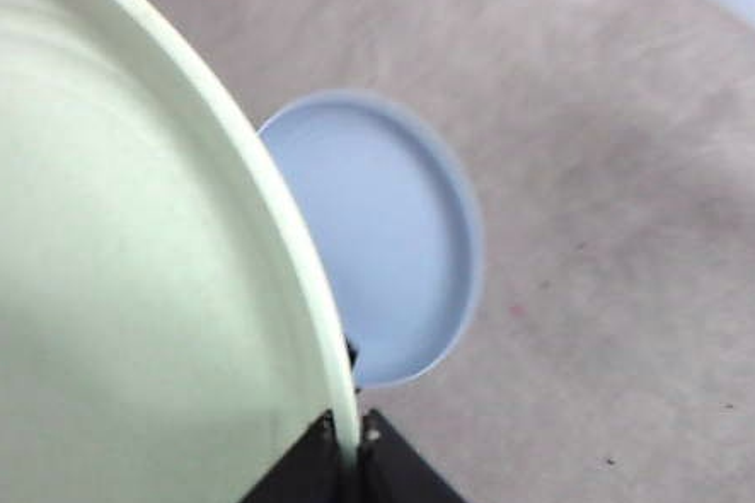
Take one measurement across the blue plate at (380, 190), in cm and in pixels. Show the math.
Physical span: about 18.3 cm
Opposite edges: (339, 91), (441, 357)
Span in the image = sqrt((441 - 339)^2 + (357 - 91)^2) = 285 px
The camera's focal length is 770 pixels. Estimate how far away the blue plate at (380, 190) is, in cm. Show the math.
Depth = focal length * physical span / span in the image = 770 * 18.3 / 285 = 49.4 cm
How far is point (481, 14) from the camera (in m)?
0.792
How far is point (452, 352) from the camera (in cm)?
59.9
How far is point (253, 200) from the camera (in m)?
0.126
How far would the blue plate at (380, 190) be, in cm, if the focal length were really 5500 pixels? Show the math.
Depth = focal length * physical span / span in the image = 5500 * 18.3 / 285 = 353.2 cm
